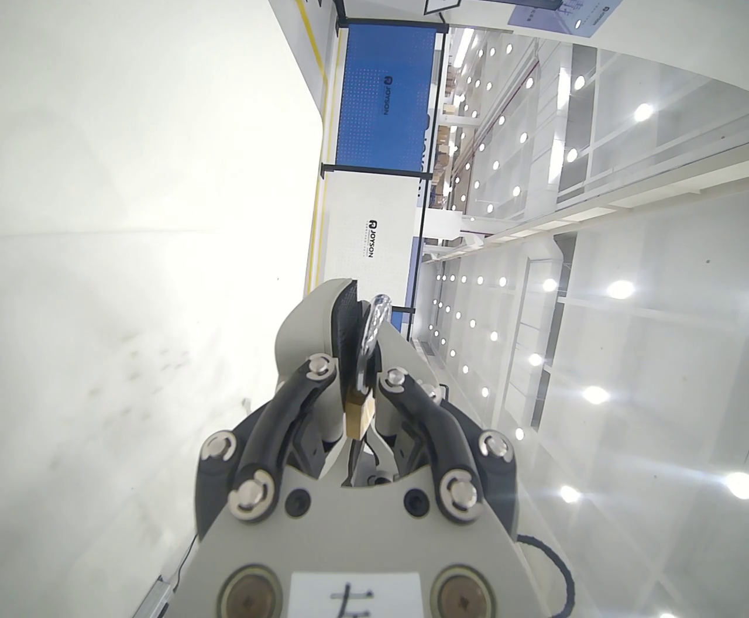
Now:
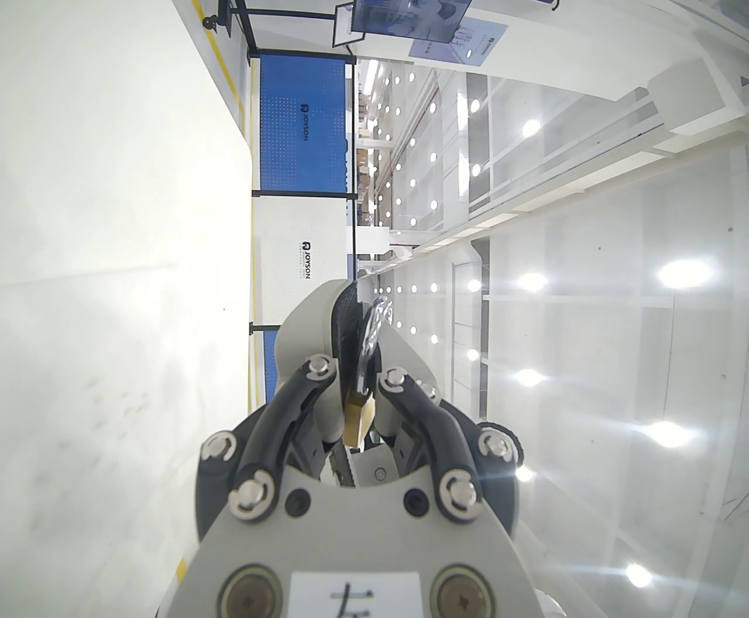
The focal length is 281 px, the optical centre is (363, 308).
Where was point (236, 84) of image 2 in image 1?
[322, 55]
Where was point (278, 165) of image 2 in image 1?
[355, 140]
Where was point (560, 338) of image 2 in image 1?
[643, 358]
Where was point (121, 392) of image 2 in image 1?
[160, 348]
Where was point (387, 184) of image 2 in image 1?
[467, 165]
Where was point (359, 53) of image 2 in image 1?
[452, 21]
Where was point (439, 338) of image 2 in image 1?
[499, 336]
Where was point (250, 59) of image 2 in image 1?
[339, 30]
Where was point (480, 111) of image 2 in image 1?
[585, 89]
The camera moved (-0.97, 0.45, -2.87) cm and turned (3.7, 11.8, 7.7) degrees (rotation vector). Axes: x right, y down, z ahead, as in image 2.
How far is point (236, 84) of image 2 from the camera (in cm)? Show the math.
Same point in image 1: (322, 55)
Lens distortion: too large to triangulate
Estimated depth ~ 246.6 cm
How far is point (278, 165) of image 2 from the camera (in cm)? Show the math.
Same point in image 1: (355, 140)
Lens distortion: small
Without the rotation = (355, 140) rotated by (-3.7, -11.8, -7.7) degrees = (276, 165)
Disparity in x = 276 - 278 = -2 px, too small to triangulate
Estimated depth ~ 293.2 cm
